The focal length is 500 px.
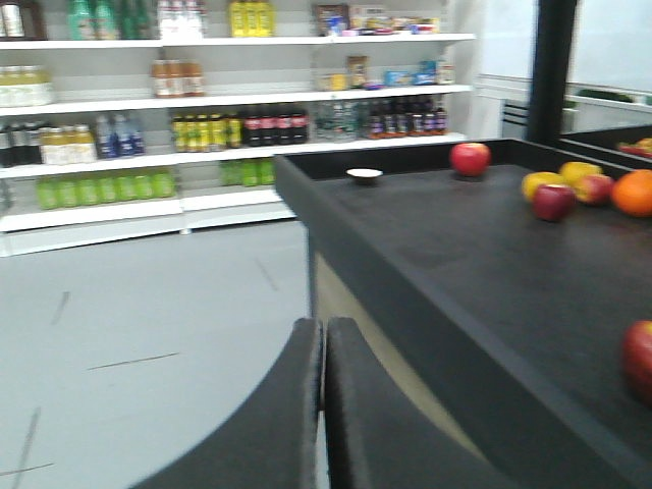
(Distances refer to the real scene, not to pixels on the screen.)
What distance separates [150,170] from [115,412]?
1.693 meters

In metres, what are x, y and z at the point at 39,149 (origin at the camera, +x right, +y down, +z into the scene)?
(-1.473, -0.423, 2.664)

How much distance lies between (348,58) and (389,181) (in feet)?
7.031

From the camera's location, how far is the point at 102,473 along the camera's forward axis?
4.260 ft

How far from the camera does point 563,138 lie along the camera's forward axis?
4.861ft

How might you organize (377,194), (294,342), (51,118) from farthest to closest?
1. (51,118)
2. (377,194)
3. (294,342)

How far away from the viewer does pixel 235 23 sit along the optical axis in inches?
107.34

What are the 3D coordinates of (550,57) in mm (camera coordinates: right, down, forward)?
(615, -464, 1361)

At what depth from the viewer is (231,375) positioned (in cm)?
166.1

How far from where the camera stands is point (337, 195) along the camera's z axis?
119.0cm

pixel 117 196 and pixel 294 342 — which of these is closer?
pixel 294 342

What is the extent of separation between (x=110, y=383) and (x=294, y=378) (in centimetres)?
174.1

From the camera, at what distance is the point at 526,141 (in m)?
1.415

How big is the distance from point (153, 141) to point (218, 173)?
0.433 meters

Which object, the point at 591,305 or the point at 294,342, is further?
the point at 591,305

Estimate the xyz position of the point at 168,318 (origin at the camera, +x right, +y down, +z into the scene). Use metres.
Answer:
(-0.606, 0.351, 2.010)

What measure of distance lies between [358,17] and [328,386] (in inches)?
128.27

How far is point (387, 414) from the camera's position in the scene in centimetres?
8.9

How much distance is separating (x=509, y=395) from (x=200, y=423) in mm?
1199

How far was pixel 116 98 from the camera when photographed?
2.914 metres

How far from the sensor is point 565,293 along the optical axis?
0.730 m

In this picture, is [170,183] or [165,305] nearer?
[165,305]

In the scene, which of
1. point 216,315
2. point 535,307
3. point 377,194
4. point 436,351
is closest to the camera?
point 436,351
